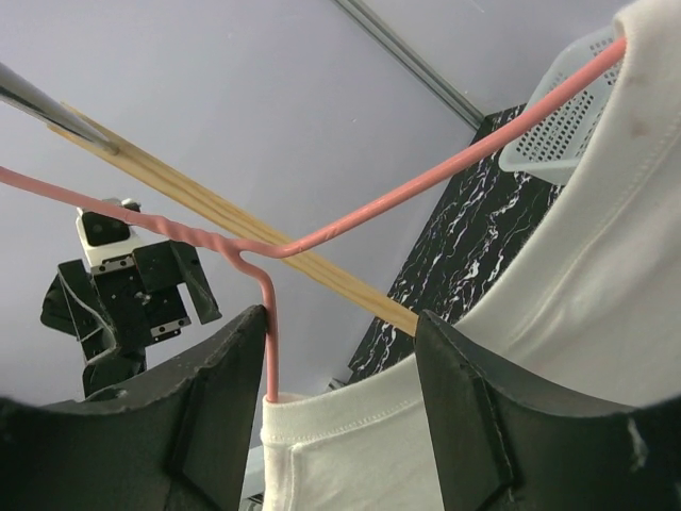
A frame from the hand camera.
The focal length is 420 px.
Prompt: Please tell me the depth of the t-shirt near [553, 330] as seen from the camera. No need to be exact.
Response: Roughly 17 cm.

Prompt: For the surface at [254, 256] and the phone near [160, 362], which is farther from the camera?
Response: I can't answer that: there isn't a phone in the photo.

